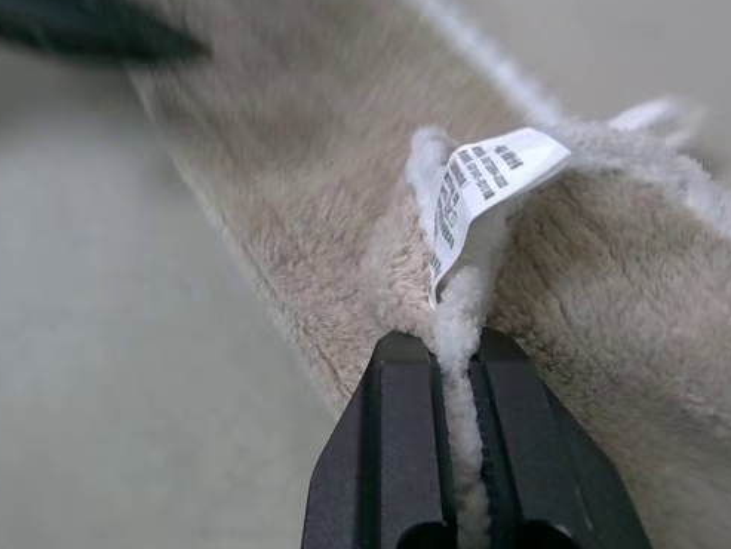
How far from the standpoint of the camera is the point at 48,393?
0.553 feet

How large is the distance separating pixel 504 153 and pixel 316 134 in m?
0.072

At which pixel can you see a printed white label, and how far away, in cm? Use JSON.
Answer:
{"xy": [493, 172], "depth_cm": 8.5}

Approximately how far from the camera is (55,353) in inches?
6.81

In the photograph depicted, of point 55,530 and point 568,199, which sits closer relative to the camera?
point 568,199

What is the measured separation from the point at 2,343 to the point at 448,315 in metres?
0.153

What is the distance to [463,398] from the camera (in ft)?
0.244

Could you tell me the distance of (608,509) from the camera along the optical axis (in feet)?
0.200

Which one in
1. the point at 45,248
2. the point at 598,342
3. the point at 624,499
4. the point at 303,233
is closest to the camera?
the point at 624,499

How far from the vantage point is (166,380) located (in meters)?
0.164

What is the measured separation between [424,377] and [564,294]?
3.3 centimetres

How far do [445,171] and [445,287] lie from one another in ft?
0.066

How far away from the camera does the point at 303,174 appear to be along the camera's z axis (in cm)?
14.2

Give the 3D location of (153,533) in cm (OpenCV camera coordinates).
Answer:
(-5.6, 6.9, 15.4)

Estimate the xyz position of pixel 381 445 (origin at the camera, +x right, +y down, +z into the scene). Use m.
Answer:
(0.002, 0.019, 0.064)

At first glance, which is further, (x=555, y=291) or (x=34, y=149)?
(x=34, y=149)

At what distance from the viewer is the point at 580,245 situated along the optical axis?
0.094 meters

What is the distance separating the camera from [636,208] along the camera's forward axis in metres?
0.096
